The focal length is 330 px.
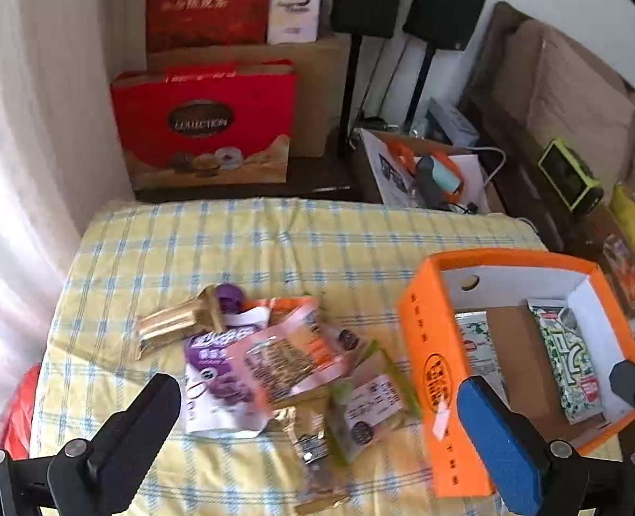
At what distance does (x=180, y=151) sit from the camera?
0.55 meters

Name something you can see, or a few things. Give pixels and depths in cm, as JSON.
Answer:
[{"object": "pink packet", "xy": [283, 361], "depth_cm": 22.0}, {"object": "orange box", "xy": [433, 366], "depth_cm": 22.1}, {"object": "purple pouch", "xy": [213, 383], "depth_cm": 21.2}, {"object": "yellow checked cloth", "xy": [213, 248], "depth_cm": 31.4}]

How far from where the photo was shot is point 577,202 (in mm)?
491

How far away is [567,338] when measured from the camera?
0.934ft

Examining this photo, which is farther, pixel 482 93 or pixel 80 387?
pixel 482 93

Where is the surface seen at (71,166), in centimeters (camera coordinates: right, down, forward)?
(-29.2, -11.6, 30.5)

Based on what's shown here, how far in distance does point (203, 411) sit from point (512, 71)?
1117 millimetres

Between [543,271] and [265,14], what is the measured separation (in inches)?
23.95

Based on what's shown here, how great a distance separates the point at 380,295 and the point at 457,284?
0.07m

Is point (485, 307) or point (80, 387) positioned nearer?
point (80, 387)

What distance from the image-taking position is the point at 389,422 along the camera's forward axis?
21.9 cm

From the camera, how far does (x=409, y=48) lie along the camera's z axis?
83.7cm

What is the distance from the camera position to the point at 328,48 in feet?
1.76

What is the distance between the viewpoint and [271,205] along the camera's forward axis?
1.161 ft

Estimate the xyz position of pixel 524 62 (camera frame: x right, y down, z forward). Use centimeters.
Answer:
(60.8, -59.5, 71.6)

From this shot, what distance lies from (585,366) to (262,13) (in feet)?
2.38

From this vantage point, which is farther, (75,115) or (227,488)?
(75,115)

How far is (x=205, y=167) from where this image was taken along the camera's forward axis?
59.5cm
